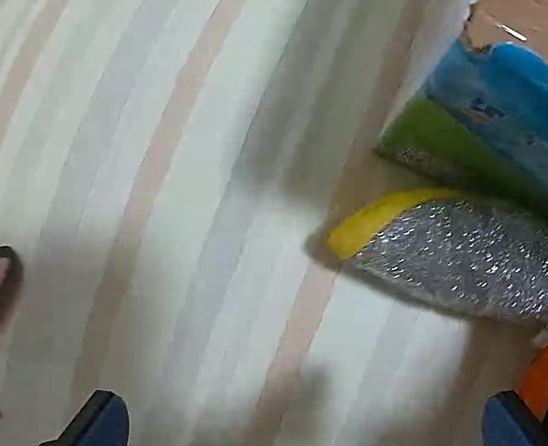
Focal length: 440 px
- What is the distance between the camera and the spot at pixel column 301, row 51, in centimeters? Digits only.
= 22.2
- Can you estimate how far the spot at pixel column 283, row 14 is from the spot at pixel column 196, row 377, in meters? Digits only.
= 0.195
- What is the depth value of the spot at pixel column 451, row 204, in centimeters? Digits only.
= 19.8
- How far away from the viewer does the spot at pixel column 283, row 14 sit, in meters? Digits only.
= 0.223
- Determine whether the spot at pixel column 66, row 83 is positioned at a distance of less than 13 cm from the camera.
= nope
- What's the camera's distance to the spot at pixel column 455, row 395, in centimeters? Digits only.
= 21.2
